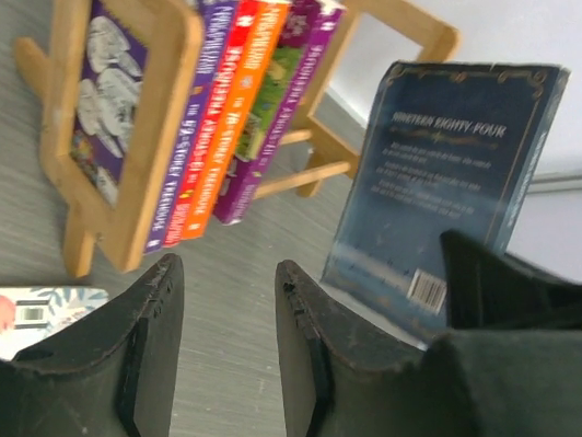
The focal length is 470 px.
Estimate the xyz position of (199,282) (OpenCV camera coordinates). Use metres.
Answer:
(-0.104, 0.072, 0.529)

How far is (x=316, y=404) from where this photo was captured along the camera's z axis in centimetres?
7.1

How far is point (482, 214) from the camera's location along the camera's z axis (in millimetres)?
342

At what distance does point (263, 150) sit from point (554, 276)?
0.690 feet

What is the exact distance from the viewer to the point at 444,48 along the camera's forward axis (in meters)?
0.494

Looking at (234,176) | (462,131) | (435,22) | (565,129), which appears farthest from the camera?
(565,129)

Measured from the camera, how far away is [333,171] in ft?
1.908

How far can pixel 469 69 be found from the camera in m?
0.365

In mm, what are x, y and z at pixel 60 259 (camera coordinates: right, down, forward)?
(-211, 37, 411)

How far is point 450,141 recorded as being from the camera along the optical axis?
0.366 meters

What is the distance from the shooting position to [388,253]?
0.392 meters

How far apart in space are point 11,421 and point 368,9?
568 mm

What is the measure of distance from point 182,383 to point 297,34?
14.73 inches

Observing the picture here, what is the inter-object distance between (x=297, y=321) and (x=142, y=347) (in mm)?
30

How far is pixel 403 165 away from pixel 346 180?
364 mm

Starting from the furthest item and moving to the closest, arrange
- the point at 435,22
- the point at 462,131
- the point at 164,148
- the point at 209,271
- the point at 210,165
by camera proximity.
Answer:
the point at 209,271 > the point at 435,22 > the point at 462,131 > the point at 210,165 > the point at 164,148

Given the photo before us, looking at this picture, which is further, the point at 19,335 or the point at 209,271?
the point at 209,271

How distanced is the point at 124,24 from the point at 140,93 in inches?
2.10

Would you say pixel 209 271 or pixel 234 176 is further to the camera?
pixel 209 271

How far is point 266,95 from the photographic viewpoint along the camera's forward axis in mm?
351

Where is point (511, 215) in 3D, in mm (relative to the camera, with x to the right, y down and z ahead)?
(146, -2, 334)

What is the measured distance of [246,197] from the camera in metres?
0.403

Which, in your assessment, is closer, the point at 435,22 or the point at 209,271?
the point at 435,22
